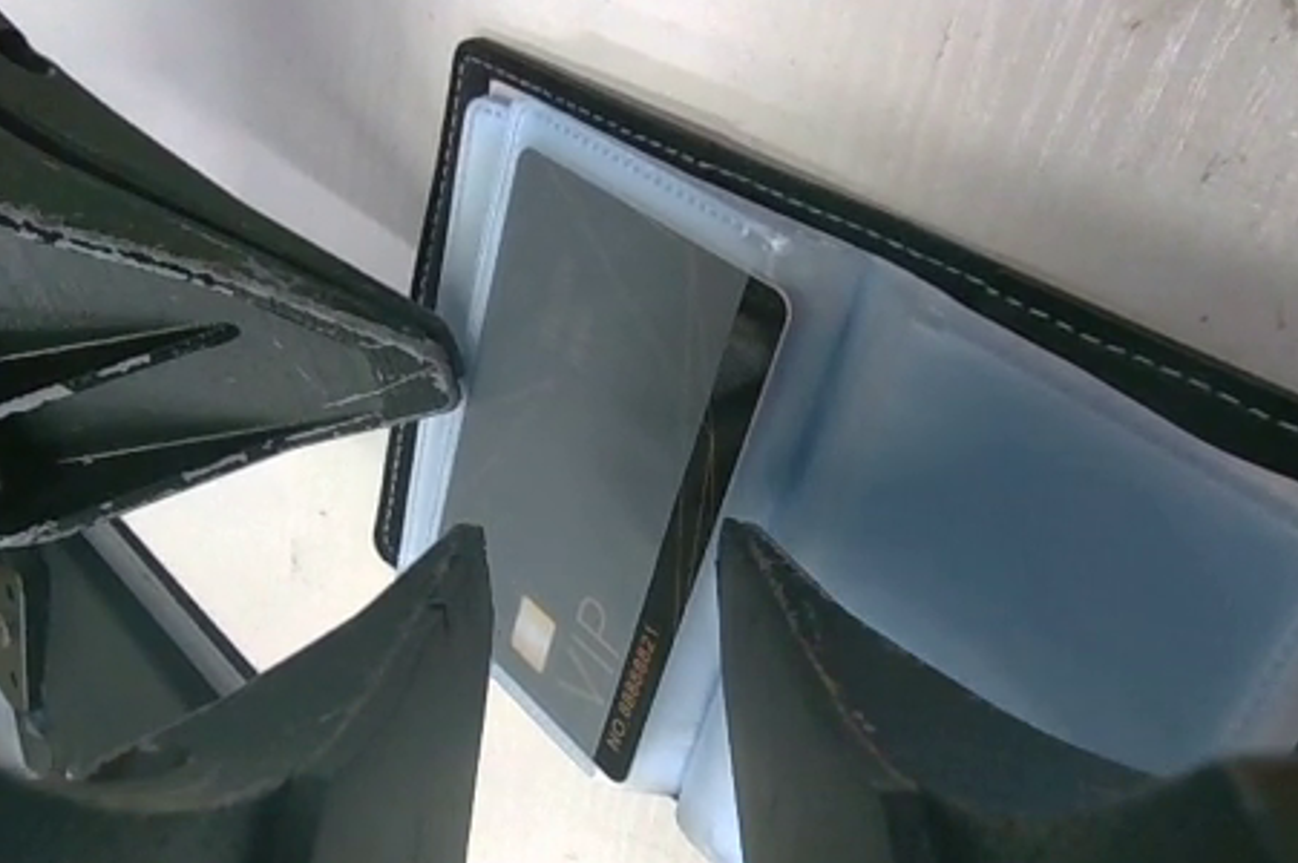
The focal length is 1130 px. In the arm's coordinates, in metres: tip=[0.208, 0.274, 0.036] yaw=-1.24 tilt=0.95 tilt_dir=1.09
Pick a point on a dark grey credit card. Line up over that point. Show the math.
Dark grey credit card: pixel (600, 372)
Going straight down, the gripper lands at: (699, 511)
Offset right in the picture ≈ -0.019 m
Offset up in the picture ≈ 0.018 m
Picture right, in the arm's axes = (cos(yaw), sin(yaw)) = (cos(-1.24), sin(-1.24)) = (0.325, -0.946)
Picture up, in the arm's axes = (-sin(yaw), cos(yaw)) = (0.946, 0.325)
Move = offset right × picture right + offset up × picture up = -0.019 × (0.325, -0.946) + 0.018 × (0.946, 0.325) = (0.011, 0.024) m
New position = tip + move = (0.208, 0.274) + (0.011, 0.024) = (0.219, 0.298) m
Length of the move = √(0.011² + 0.024²) = 0.026 m
Already lined up (within 0.02 m)? 0.026 ≥ 0.02, so no
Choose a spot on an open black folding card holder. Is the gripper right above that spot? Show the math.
Open black folding card holder: pixel (1074, 545)
Going straight down, the gripper lands at: (699, 511)
Offset right in the picture ≈ 0.052 m
Offset up in the picture ≈ 0.006 m, after correcting for the viewing angle (in raw pixels, the point is below the landing spot)
Picture right, in the arm's axes = (cos(yaw), sin(yaw)) = (cos(-1.24), sin(-1.24)) = (0.325, -0.946)
Picture up, in the arm's axes = (-sin(yaw), cos(yaw)) = (0.946, 0.325)
Move = offset right × picture right + offset up × picture up = 0.052 × (0.325, -0.946) + 0.006 × (0.946, 0.325) = (0.023, -0.047) m
New position = tip + move = (0.208, 0.274) + (0.023, -0.047) = (0.231, 0.227) m
Length of the move = √(0.023² + (-0.047)²) = 0.052 m
Lined up (within 0.02 m)? 0.052 ≥ 0.02, so no
